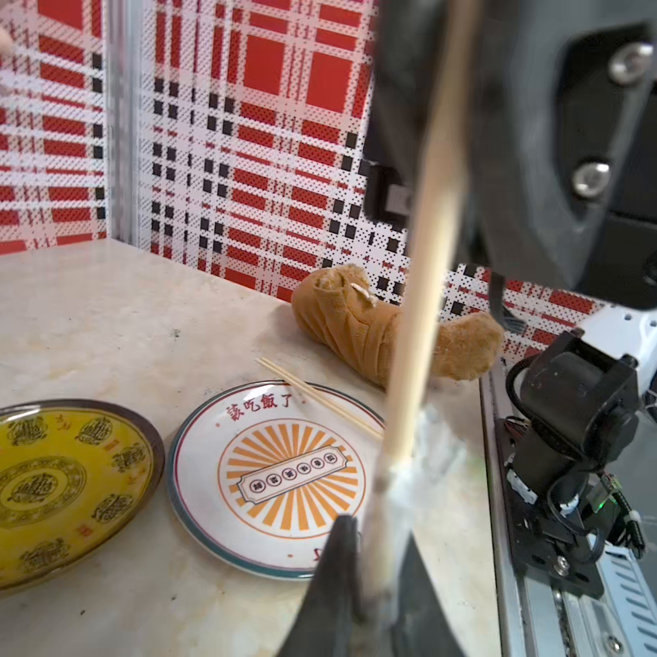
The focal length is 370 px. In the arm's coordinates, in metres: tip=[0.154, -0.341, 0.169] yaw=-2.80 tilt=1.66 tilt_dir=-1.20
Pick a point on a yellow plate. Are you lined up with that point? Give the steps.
Yellow plate: pixel (19, 487)
Where the gripper would land if it went straight down: below the picture
Error right in the picture ≈ -0.200 m
Error up in the picture ≈ 0.121 m
Picture right, in the arm's axes = (cos(yaw), sin(yaw)) = (cos(-2.80), sin(-2.80)) = (-0.942, -0.335)
Picture up, in the arm's axes = (-sin(yaw), cos(yaw)) = (0.335, -0.942)
Move = error right × picture right + error up × picture up = -0.200 × (-0.942, -0.335) + 0.121 × (0.335, -0.942) = (0.229, -0.047) m
Goal = tip + move = (0.154, -0.341) + (0.229, -0.047) = (0.383, -0.388) m
Distance to move = √(0.229² + (-0.047)²) = 0.234 m
Lined up (within 0.02 m)? 0.234 ≥ 0.02, so no
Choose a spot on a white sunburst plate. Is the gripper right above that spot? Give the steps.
White sunburst plate: pixel (271, 466)
Where the gripper would land if it went straight down: below the picture
Error right in the picture ≈ -0.045 m
Error up in the picture ≈ 0.179 m
Picture right, in the arm's axes = (cos(yaw), sin(yaw)) = (cos(-2.80), sin(-2.80)) = (-0.942, -0.335)
Picture up, in the arm's axes = (-sin(yaw), cos(yaw)) = (0.335, -0.942)
Move = error right × picture right + error up × picture up = -0.045 × (-0.942, -0.335) + 0.179 × (0.335, -0.942) = (0.102, -0.154) m
Goal = tip + move = (0.154, -0.341) + (0.102, -0.154) = (0.256, -0.495) m
Distance to move = √(0.102² + (-0.154)²) = 0.185 m
Lined up (within 0.02 m)? 0.185 ≥ 0.02, so no
